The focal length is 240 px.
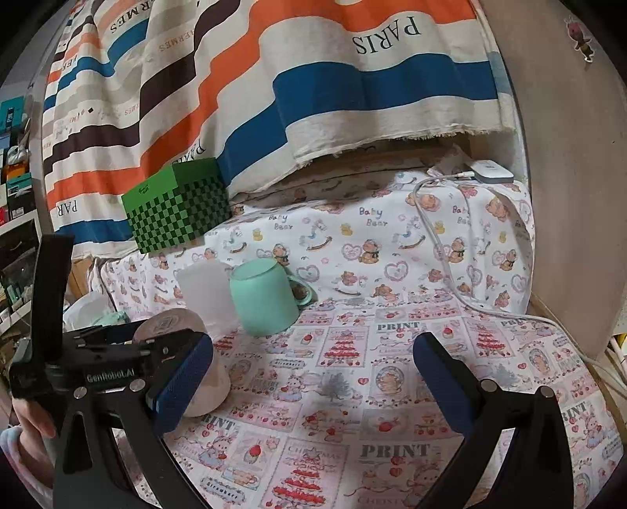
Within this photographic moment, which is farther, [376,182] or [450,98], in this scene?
[376,182]

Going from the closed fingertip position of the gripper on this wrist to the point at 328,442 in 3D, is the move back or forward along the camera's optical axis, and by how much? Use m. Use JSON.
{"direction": "forward", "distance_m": 0.029}

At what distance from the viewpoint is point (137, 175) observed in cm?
43.7

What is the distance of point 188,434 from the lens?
174 mm

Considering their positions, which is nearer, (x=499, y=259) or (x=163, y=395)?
(x=163, y=395)

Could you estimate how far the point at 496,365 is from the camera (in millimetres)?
176

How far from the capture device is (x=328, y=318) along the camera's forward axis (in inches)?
13.20

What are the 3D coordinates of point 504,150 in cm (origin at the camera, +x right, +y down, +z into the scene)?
(31.8, -18.9, 27.2)

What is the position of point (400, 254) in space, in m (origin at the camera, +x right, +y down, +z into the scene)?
(0.123, -0.013, 0.326)

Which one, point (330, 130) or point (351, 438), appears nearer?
point (351, 438)

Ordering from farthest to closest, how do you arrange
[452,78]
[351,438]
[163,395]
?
[452,78] > [351,438] > [163,395]

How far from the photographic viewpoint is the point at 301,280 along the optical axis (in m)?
0.372

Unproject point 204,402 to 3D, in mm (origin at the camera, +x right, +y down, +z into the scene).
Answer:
(-102, 130, 183)

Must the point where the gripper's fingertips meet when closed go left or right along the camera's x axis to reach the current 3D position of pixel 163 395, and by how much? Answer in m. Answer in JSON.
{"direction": "left", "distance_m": 0.050}

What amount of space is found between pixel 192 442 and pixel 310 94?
0.374 m

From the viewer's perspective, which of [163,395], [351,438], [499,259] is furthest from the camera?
[499,259]

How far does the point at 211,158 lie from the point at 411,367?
477 millimetres

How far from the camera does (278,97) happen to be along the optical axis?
0.226m

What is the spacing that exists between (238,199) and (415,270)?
1.173ft

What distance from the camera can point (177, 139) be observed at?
0.400 metres

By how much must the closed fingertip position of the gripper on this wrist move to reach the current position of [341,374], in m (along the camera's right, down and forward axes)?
(0.028, 0.079, 0.103)

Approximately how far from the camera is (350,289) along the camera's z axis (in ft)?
1.194

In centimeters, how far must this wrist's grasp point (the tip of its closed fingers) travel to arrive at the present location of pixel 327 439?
11.4

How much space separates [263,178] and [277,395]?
0.305 m

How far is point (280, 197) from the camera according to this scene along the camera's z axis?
441mm

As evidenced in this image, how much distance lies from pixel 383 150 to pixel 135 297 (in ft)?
2.219

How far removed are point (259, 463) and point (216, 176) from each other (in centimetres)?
46.1
